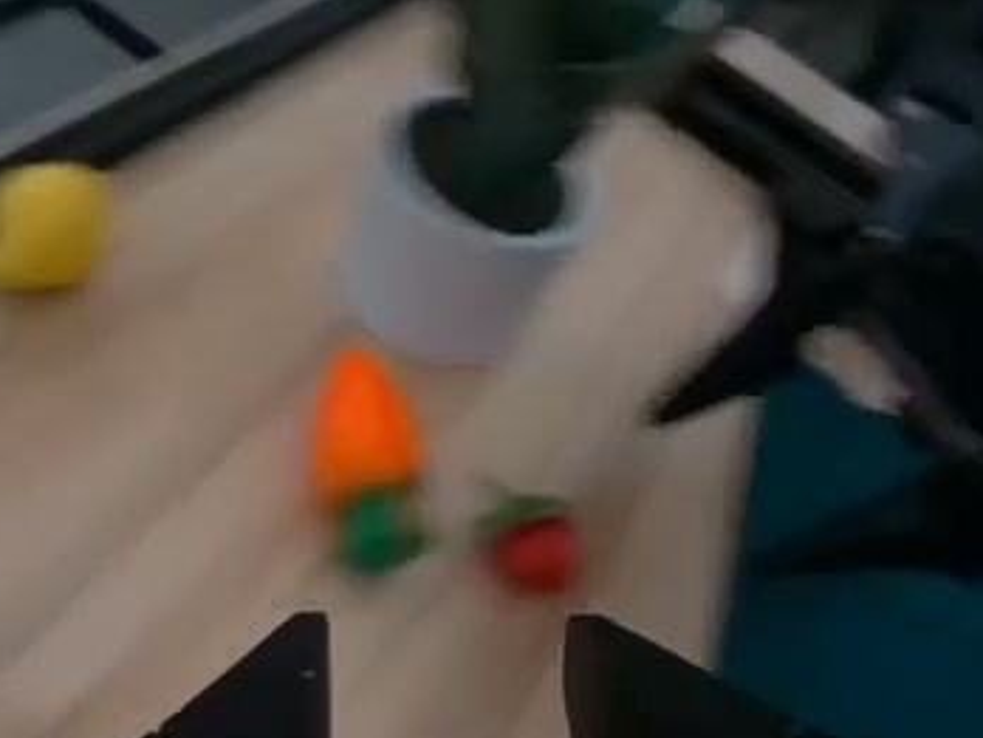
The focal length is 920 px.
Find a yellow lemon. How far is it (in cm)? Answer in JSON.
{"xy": [38, 227], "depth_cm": 33.6}
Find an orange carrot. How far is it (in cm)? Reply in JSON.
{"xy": [365, 428], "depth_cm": 33.1}
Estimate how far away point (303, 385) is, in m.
0.375
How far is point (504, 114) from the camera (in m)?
0.318
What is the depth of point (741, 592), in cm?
38.5
